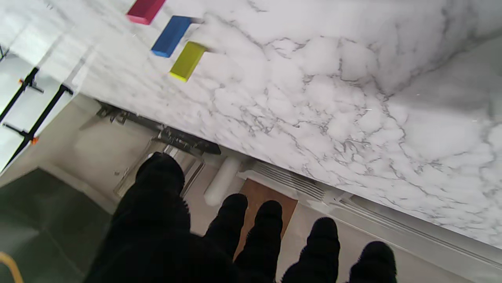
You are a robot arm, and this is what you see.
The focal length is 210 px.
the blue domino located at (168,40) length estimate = 4.6 cm
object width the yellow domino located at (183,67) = 2.1 cm
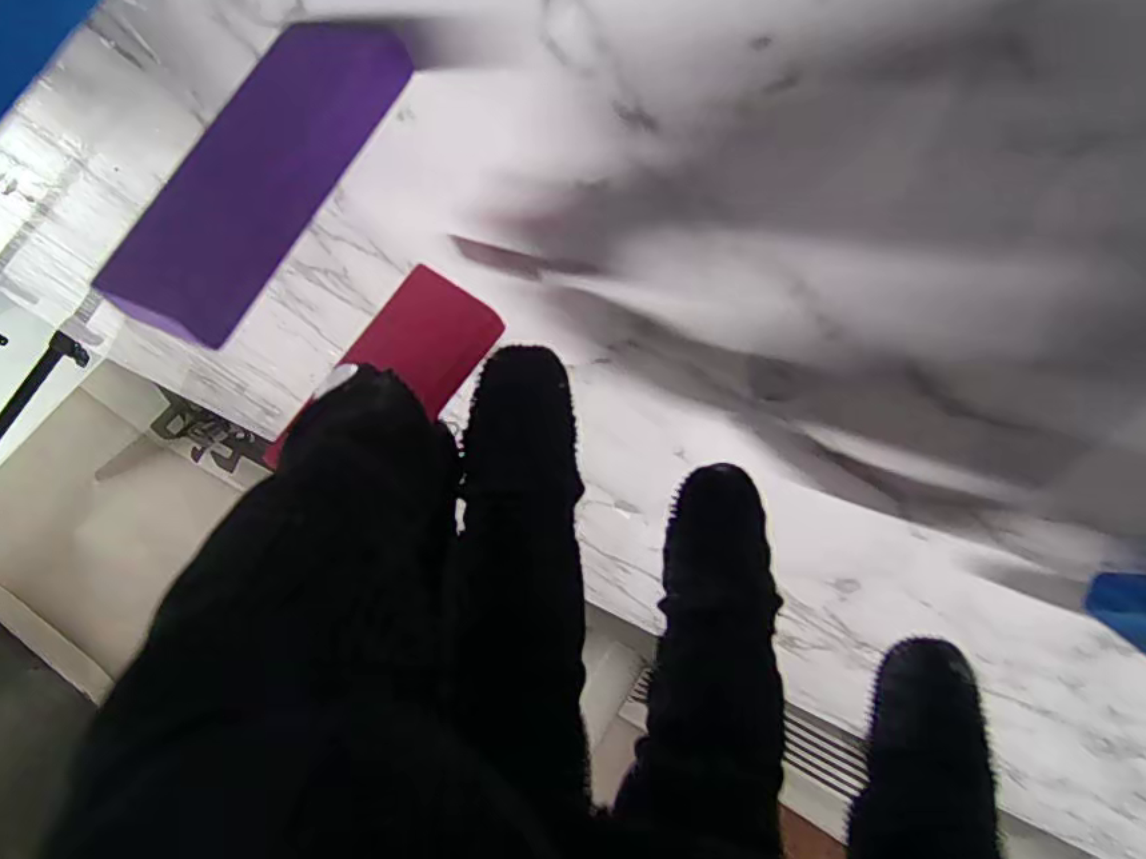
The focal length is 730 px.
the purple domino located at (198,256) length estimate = 4.4 cm
